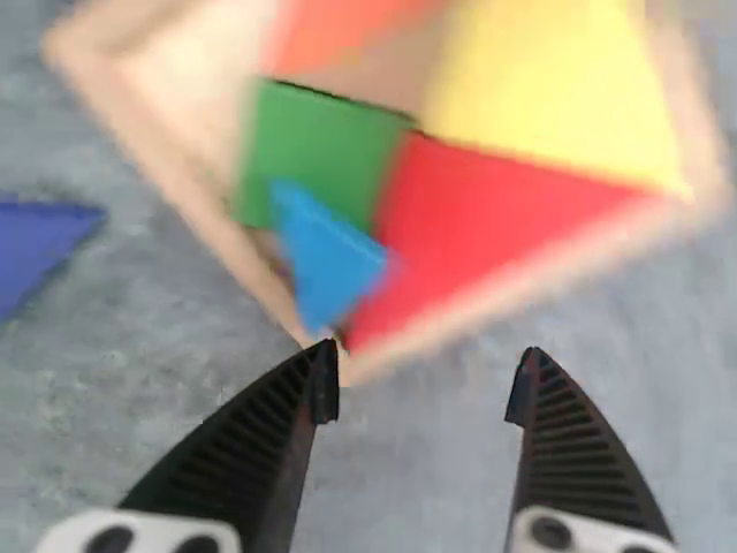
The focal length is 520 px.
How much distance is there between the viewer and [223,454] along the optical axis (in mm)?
92

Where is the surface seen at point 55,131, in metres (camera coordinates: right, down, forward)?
(-0.079, -0.036, 0.135)

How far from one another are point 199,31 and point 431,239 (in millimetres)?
77

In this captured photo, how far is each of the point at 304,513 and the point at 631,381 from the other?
0.149 meters

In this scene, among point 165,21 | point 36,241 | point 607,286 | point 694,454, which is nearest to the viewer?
point 165,21

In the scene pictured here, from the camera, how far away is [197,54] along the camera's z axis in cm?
12.7

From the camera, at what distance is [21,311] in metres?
0.165

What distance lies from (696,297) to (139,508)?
18.2 centimetres

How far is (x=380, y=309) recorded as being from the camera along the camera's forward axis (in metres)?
0.157

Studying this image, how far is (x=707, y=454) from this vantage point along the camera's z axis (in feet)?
0.756

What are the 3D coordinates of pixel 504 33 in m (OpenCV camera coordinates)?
(0.032, -0.054, 0.119)

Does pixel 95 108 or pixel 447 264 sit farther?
pixel 447 264

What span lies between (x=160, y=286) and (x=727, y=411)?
0.743 ft

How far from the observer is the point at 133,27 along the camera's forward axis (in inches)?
4.71

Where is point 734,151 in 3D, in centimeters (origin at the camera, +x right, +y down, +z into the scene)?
(10.7, -3.4, 15.0)

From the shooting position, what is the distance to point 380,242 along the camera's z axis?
0.144m

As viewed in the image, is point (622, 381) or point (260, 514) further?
point (622, 381)

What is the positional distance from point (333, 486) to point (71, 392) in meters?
0.111

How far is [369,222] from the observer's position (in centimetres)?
14.3

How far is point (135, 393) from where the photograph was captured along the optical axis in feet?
0.613

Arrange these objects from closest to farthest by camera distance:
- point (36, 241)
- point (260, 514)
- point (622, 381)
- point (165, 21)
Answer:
point (260, 514) → point (165, 21) → point (36, 241) → point (622, 381)

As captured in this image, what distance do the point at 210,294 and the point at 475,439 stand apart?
0.405 ft

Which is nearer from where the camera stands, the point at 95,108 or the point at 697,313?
the point at 95,108
